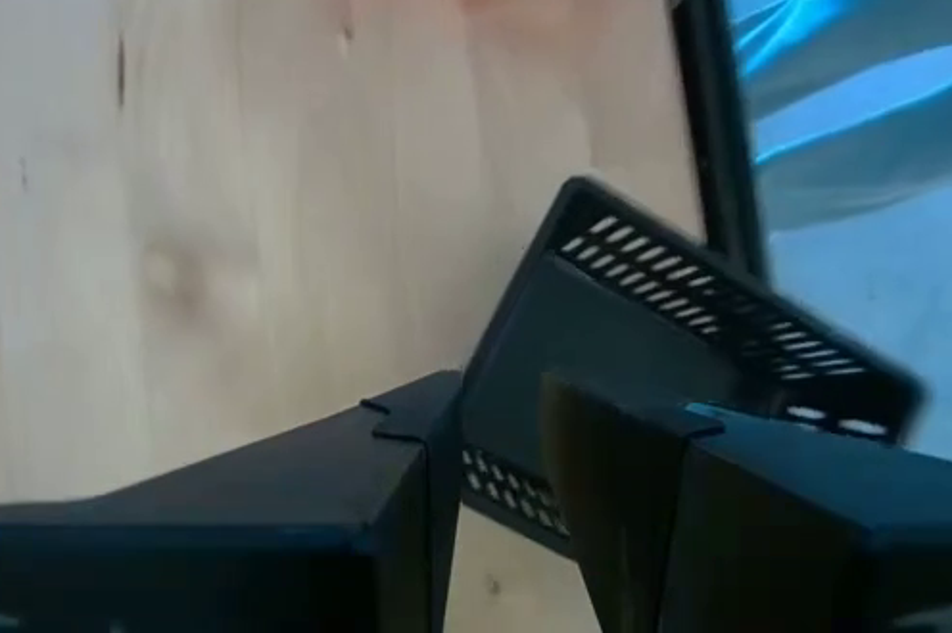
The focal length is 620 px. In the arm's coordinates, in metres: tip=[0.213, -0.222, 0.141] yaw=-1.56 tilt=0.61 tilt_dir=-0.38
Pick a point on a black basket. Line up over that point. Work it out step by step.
Black basket: at (630, 313)
Spot straight below the gripper: (371, 416)
Error right in the image ≈ 0.109 m
Error up in the image ≈ 0.044 m
Image right, in the arm's axes = (cos(yaw), sin(yaw)) = (cos(-1.56), sin(-1.56)) = (0.011, -1.000)
Image up, in the arm's axes = (-sin(yaw), cos(yaw)) = (1.000, 0.011)
Move = error right × image right + error up × image up = 0.109 × (0.011, -1.000) + 0.044 × (1.000, 0.011) = (0.045, -0.109) m
New position = tip + move = (0.213, -0.222) + (0.045, -0.109) = (0.258, -0.331) m
Length of the move = √(0.045² + (-0.109)²) = 0.118 m
Already lined up (within 0.02 m)? 0.118 ≥ 0.02, so no
